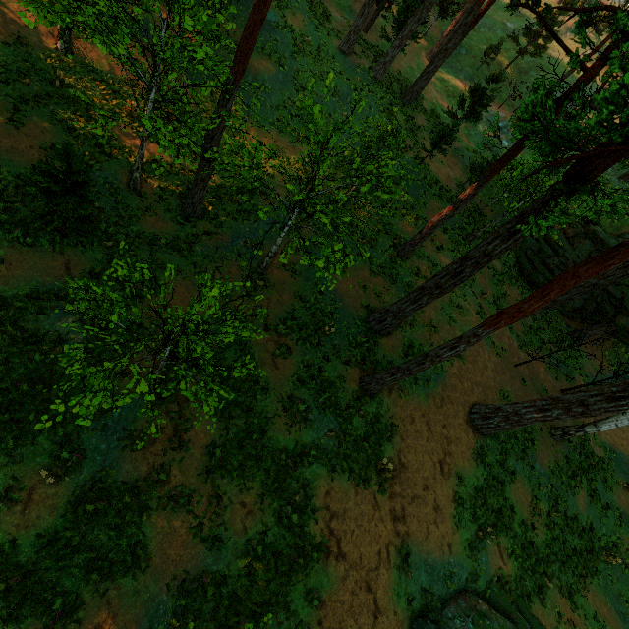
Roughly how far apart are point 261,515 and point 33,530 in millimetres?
5644

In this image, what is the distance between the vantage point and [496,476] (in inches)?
595

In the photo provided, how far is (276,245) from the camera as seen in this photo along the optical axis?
1313cm

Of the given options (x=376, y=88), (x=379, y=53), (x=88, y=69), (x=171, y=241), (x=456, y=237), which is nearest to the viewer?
(x=171, y=241)

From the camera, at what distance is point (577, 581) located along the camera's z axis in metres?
15.2

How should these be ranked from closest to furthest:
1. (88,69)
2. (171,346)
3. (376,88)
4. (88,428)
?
(171,346) → (88,428) → (88,69) → (376,88)

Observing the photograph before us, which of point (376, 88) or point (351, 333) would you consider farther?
point (376, 88)

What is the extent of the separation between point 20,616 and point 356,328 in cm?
1298

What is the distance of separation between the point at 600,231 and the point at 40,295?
3432 cm

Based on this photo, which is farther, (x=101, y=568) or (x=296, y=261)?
(x=296, y=261)

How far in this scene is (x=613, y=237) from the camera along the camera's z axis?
2502 cm

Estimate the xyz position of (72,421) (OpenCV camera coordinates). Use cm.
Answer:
(-666, 293, 864)

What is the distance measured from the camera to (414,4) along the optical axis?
24.1 meters

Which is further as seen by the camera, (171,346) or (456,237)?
(456,237)

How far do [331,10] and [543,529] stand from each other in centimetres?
4183

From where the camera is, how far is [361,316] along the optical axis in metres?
15.3

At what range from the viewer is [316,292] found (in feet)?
49.8

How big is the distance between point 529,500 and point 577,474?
4777 mm

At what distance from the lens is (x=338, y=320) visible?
14.8 meters

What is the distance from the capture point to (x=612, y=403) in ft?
37.3

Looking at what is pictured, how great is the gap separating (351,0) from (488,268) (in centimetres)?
2975

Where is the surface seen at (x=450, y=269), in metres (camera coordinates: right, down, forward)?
(5.08, -1.67, 11.73)

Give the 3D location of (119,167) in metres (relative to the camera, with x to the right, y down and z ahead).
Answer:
(-8.44, -6.36, 13.61)
